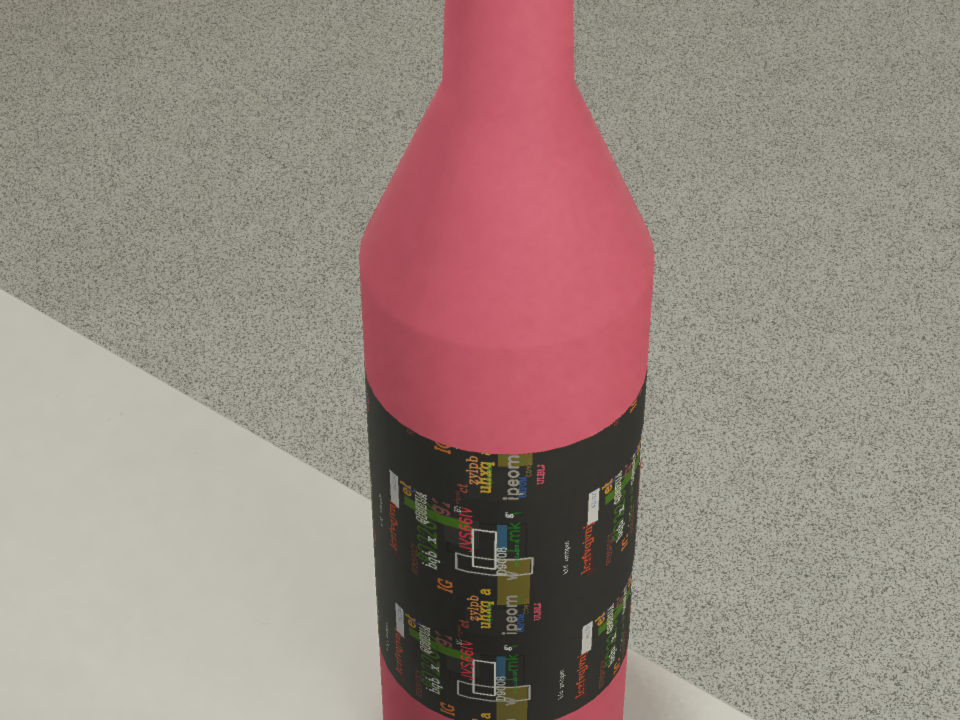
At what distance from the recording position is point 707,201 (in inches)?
80.14

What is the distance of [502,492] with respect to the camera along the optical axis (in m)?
0.532

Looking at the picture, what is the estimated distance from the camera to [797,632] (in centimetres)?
161.3

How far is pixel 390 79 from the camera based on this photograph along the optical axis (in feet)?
7.216

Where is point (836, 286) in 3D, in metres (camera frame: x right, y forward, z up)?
(0.336, 1.935, 0.069)

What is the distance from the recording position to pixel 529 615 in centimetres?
56.5

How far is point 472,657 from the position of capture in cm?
57.7

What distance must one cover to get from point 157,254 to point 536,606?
1.458m

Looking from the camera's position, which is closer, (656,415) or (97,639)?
(97,639)

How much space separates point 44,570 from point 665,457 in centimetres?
110.8

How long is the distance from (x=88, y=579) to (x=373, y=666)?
105 millimetres

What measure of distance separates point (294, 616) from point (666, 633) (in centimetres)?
96.3

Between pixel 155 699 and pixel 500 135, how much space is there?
0.259m

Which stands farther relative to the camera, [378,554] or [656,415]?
[656,415]

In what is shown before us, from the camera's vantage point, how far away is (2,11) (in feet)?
7.558

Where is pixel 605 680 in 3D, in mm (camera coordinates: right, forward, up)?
(37, 604, -94)

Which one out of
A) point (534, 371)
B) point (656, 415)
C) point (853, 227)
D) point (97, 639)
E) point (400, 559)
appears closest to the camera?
point (534, 371)

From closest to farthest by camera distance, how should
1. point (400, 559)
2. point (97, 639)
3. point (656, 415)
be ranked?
point (400, 559), point (97, 639), point (656, 415)

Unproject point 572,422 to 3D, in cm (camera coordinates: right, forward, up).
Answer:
(2.3, 52.1, -1.6)

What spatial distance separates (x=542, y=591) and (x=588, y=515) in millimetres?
27

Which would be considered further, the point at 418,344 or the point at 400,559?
the point at 400,559

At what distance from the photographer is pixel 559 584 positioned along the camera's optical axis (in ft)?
1.836

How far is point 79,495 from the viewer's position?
28.50 inches
